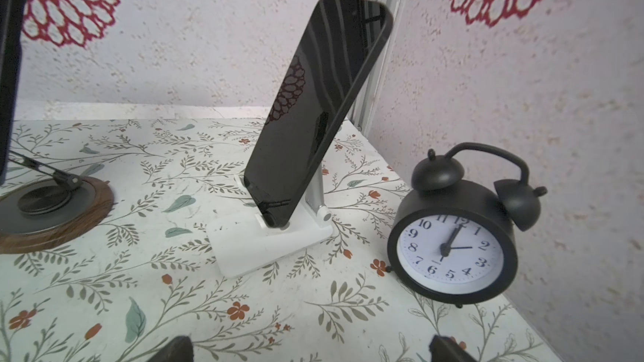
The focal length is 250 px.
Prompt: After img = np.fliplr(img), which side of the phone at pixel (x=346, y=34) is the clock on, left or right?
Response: left

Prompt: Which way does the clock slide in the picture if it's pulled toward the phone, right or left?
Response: left

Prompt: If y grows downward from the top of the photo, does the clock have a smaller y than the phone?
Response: no

